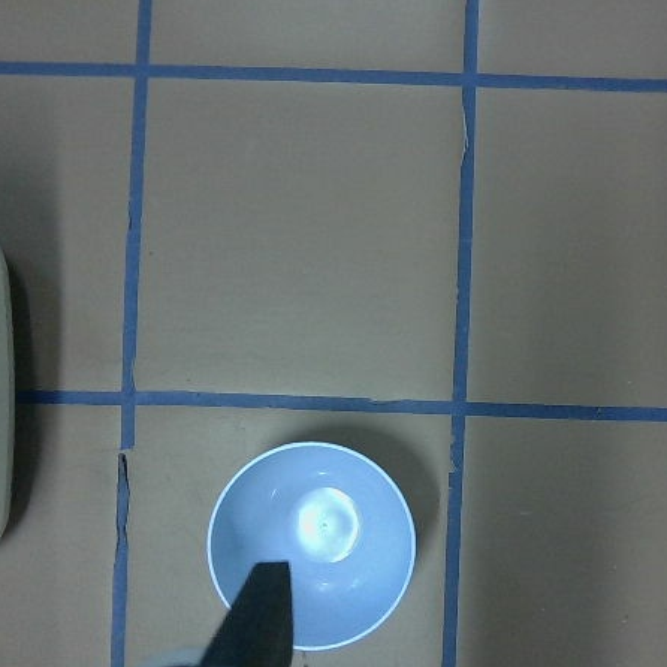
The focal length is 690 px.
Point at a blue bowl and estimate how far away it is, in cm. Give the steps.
Position in the image: (313, 506)
Endpoints: (226, 488), (402, 596)
Size in the image = √((402 - 226)² + (596 - 488)²) = 206 px
Real size ≈ 13.7 cm
Distance = focal length · real size / size in the image = 690 · 13.7 / 206 = 45.9 cm
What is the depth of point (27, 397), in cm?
51.3
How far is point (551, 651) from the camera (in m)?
0.503
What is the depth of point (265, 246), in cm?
51.0
